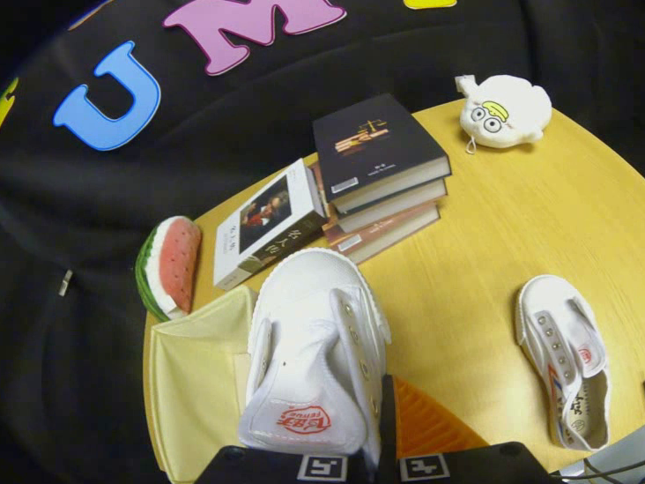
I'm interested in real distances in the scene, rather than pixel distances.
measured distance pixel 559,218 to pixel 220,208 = 0.762 m
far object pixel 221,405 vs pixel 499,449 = pixel 221,405
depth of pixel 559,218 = 0.300 m
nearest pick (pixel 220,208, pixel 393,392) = pixel 393,392
